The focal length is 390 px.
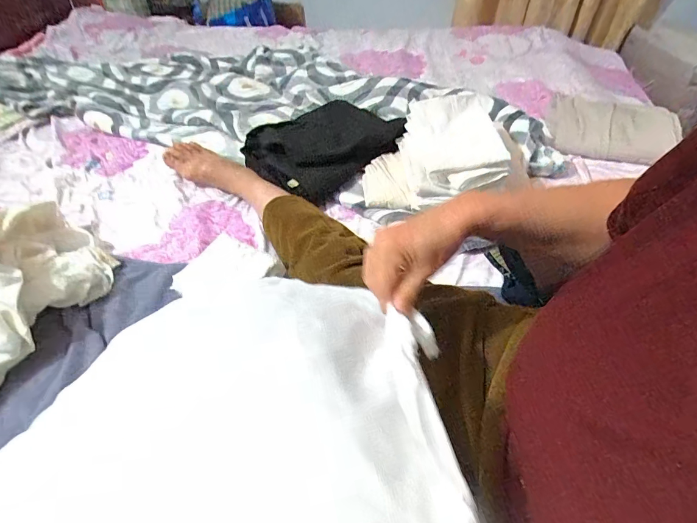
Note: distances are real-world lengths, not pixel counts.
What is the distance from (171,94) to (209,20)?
0.707 meters

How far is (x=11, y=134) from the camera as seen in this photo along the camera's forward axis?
0.989 metres

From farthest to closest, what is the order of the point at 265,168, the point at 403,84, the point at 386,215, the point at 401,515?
the point at 403,84
the point at 265,168
the point at 386,215
the point at 401,515

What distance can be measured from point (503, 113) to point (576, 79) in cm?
37.9

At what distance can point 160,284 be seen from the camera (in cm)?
67.5

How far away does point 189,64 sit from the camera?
122.1 centimetres

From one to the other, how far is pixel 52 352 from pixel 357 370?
0.507 m

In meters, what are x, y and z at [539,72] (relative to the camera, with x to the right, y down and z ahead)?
(0.546, -0.539, 1.124)

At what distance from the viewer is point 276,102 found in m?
1.036

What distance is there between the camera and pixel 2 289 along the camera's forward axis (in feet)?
1.736

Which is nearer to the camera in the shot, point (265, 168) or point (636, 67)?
point (265, 168)

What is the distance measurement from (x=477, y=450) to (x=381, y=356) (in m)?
0.155

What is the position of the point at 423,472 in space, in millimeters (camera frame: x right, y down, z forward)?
(51, 144, 267)

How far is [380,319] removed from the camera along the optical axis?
0.408 meters

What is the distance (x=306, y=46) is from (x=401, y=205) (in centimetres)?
71.1

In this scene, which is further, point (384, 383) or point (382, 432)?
point (384, 383)

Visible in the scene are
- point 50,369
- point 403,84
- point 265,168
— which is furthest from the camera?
point 403,84

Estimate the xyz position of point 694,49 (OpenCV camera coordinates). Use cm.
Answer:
(141.5, -86.6, 160.7)

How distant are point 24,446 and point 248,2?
2.043 metres

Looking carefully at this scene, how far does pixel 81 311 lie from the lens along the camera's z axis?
2.050 feet

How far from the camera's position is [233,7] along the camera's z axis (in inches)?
65.43

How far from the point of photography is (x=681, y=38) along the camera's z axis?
158.9 cm

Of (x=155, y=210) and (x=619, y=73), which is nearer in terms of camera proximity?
(x=155, y=210)
